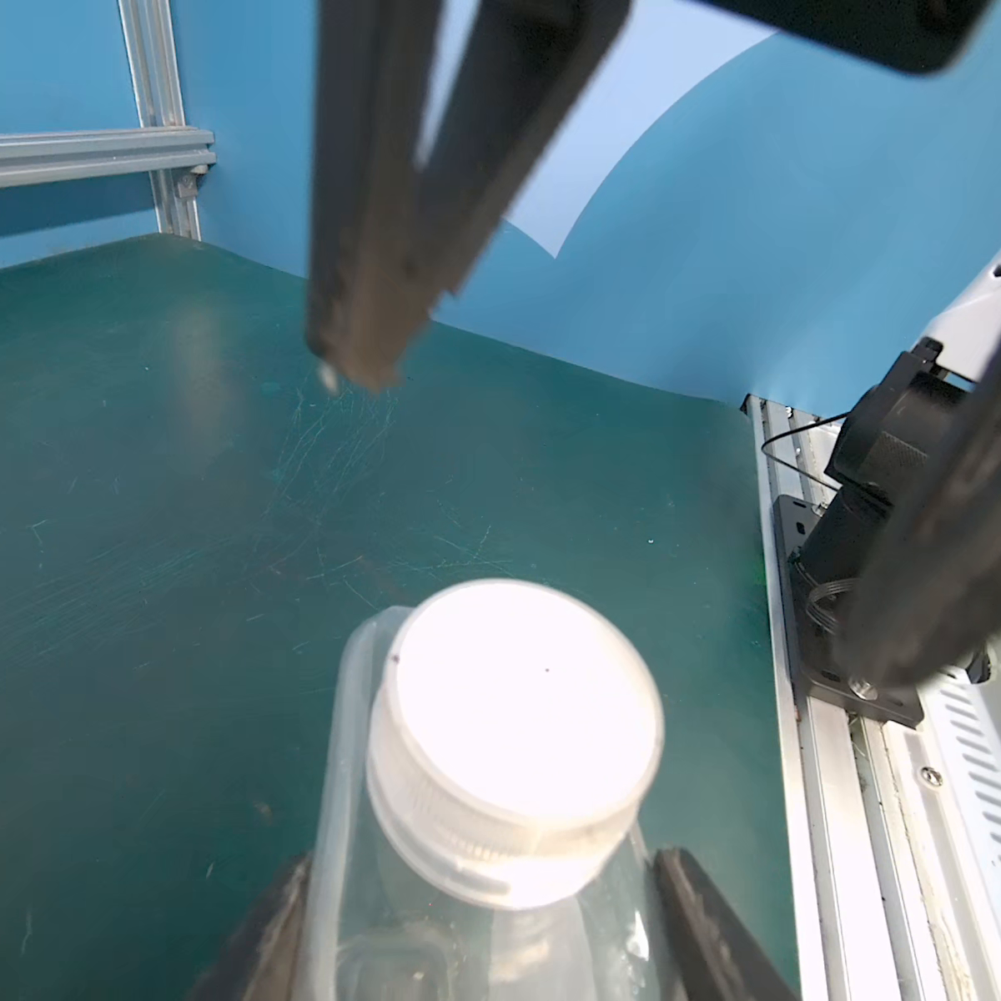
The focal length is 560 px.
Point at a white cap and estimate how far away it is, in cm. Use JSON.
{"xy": [515, 727], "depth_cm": 7.6}
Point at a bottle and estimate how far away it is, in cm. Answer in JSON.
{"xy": [482, 881], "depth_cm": 7.4}
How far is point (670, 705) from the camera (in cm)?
28.4
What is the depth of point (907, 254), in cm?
48.5
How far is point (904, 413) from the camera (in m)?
0.28
